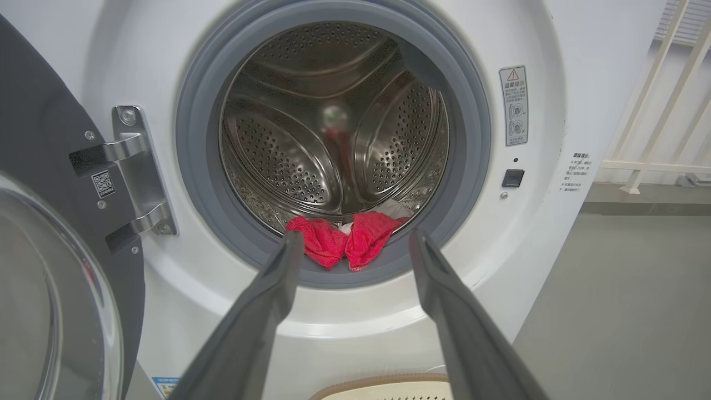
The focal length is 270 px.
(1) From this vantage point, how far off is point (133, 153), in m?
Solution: Somewhere near 0.249 m.
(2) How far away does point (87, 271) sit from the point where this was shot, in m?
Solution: Roughly 0.143 m.
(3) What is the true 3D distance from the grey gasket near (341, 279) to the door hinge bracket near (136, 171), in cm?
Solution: It comes to 26.0 cm.
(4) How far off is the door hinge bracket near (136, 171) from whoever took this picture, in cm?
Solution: 26.4 cm.
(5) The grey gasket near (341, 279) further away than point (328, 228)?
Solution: no
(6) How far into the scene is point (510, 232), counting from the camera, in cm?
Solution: I'd say 35.2 cm.
